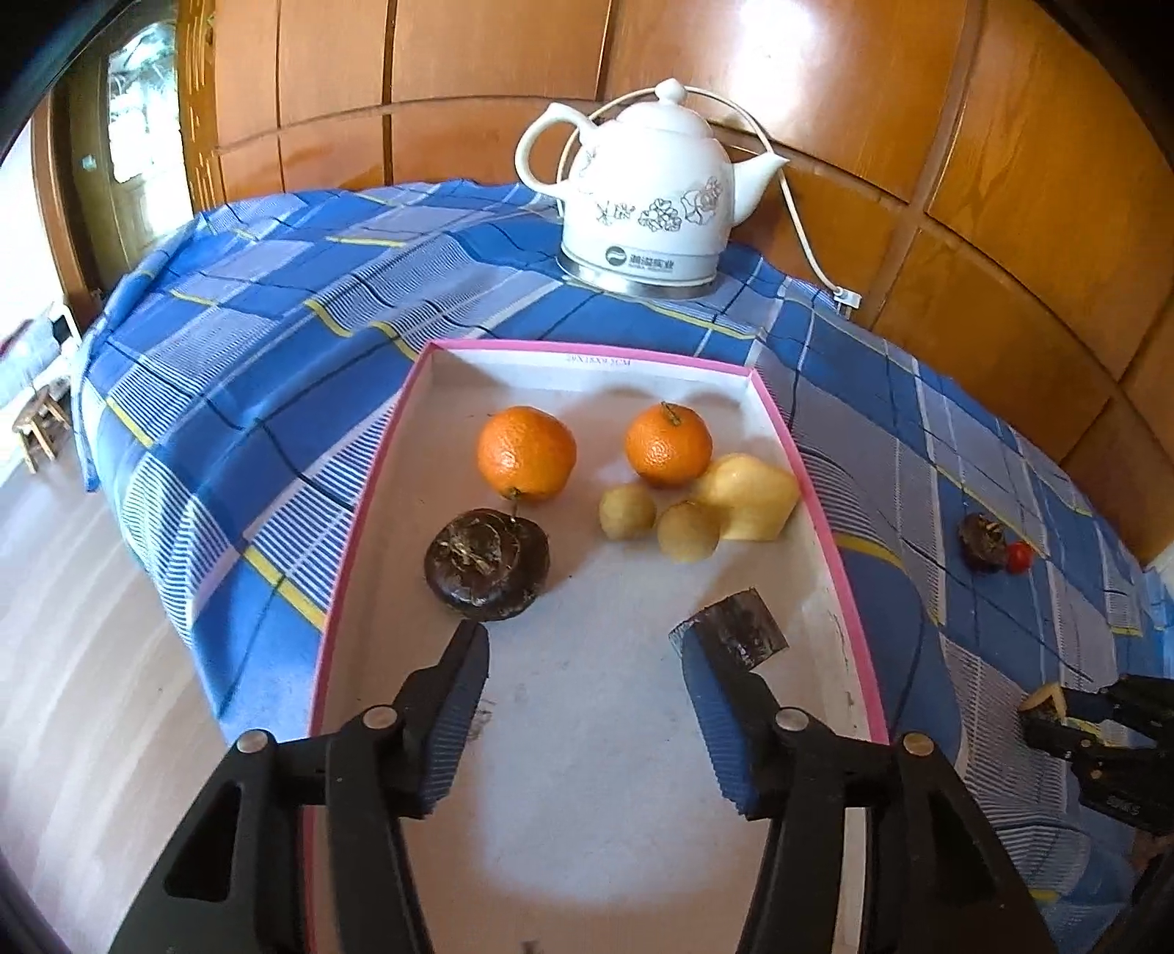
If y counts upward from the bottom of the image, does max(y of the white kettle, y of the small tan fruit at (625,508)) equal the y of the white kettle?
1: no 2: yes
2
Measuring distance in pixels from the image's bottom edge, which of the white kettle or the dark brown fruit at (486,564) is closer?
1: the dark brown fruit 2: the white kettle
1
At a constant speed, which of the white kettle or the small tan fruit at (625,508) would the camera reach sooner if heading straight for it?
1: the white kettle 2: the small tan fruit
2
